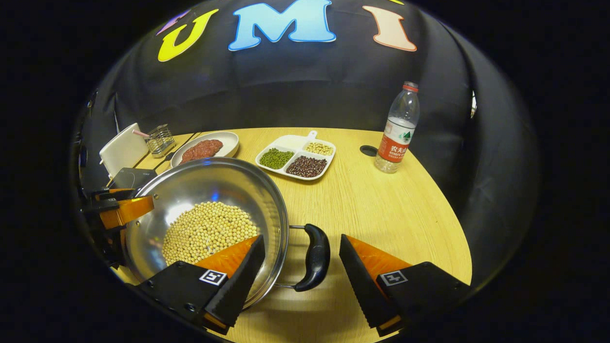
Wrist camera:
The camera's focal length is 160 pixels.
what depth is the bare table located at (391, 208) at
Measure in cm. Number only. 23.9
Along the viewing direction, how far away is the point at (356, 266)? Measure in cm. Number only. 8.9
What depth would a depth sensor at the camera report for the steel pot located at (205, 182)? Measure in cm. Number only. 23.4
